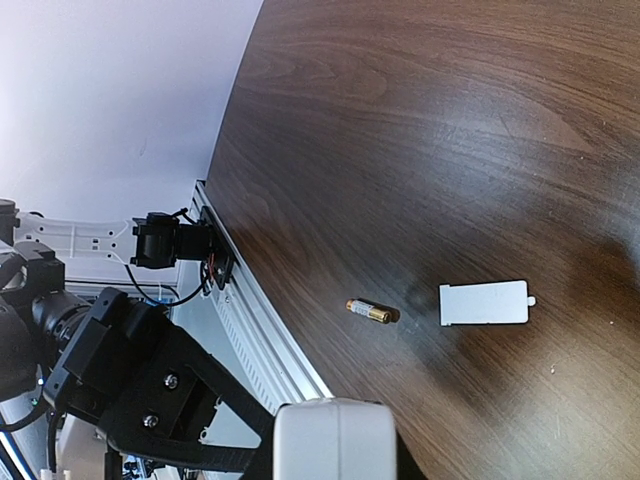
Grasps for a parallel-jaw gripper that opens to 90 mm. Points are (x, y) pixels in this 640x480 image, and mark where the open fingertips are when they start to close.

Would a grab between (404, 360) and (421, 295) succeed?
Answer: No

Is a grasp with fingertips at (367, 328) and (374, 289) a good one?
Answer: Yes

